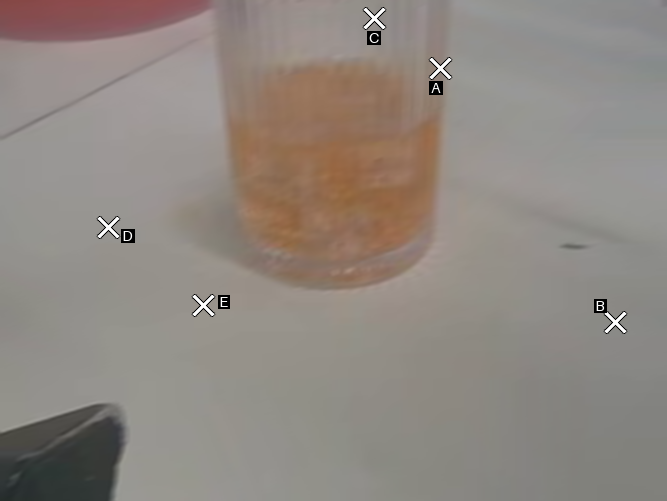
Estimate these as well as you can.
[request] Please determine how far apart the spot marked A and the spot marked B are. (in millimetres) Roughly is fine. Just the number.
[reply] 91
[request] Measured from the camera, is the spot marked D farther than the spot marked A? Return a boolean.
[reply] True
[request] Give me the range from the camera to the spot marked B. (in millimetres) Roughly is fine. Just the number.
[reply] 245
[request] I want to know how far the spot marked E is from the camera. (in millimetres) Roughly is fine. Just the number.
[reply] 260
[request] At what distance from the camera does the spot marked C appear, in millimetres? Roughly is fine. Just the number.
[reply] 228
